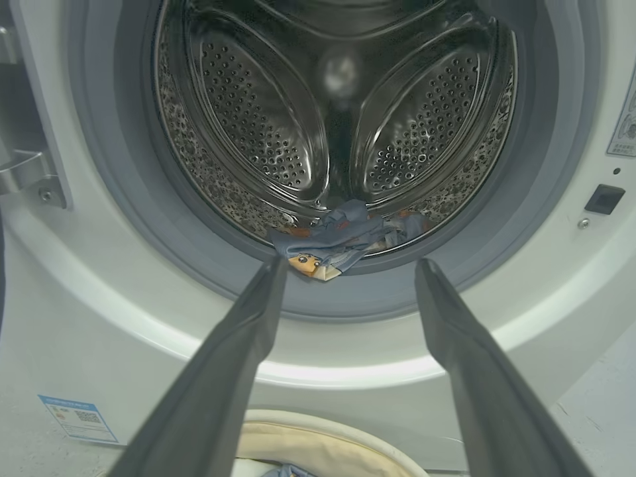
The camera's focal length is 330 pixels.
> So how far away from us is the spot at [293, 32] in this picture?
Close to 47.7 cm.
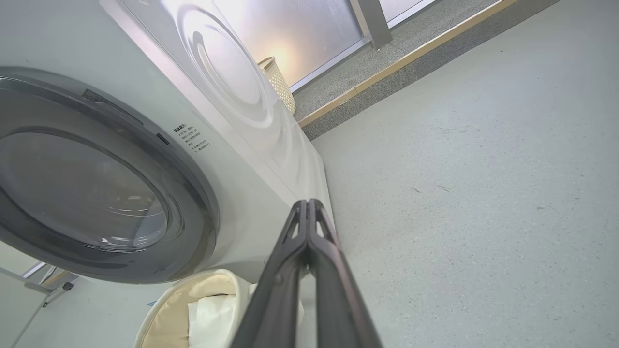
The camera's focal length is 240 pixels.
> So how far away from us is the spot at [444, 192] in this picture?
Close to 61.6 cm.
